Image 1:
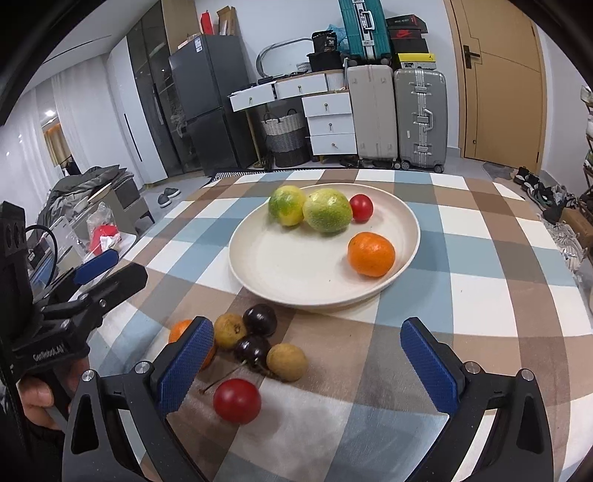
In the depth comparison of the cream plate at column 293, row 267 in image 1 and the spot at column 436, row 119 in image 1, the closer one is the cream plate at column 293, row 267 in image 1.
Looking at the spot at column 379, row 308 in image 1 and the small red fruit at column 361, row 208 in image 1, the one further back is the small red fruit at column 361, row 208 in image 1.
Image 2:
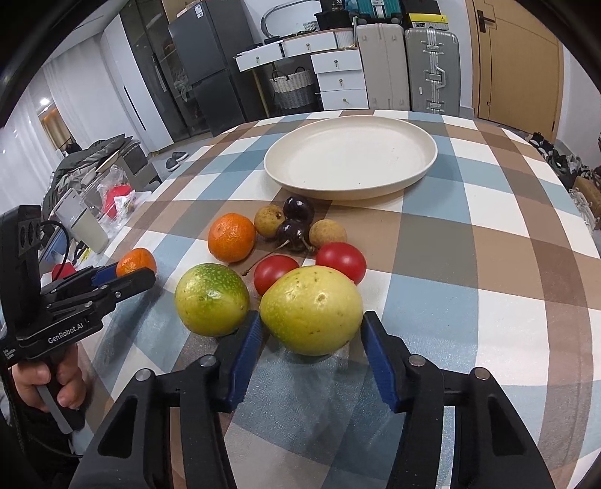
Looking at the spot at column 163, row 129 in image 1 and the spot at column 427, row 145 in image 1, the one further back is the spot at column 163, row 129 in image 1.
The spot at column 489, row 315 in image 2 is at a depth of 0.106 metres.
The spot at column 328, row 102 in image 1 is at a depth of 1.279 metres.
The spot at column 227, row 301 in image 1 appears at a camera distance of 0.196 metres.
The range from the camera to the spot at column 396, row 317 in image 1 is 0.152 metres.
